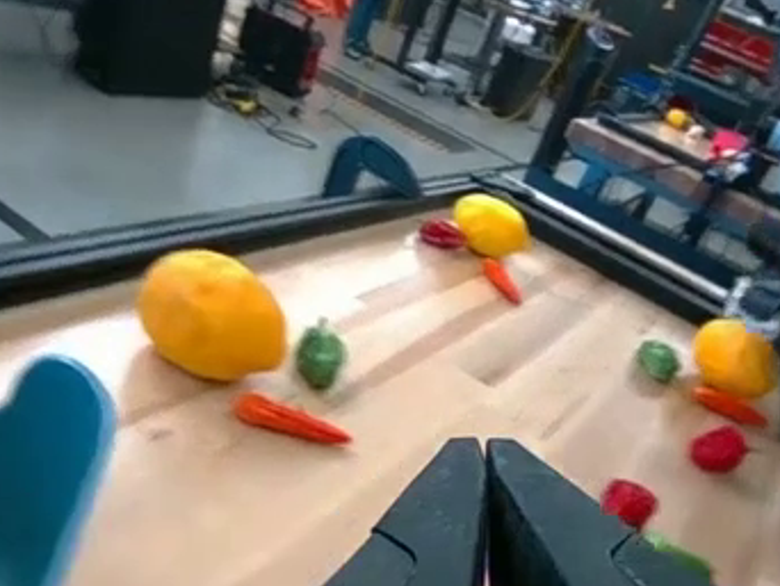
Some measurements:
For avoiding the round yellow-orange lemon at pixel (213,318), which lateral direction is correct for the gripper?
Right

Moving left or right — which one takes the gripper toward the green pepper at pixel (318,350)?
Left

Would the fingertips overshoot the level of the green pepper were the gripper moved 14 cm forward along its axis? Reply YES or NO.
NO

